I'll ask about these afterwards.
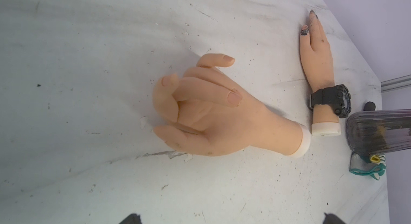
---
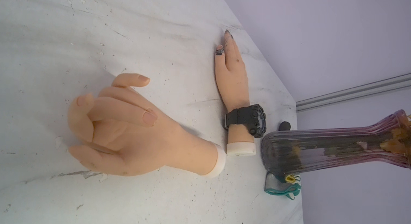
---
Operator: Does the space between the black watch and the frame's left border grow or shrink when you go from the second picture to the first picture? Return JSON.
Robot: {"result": "grow"}
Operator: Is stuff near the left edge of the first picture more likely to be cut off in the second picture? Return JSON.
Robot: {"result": "yes"}
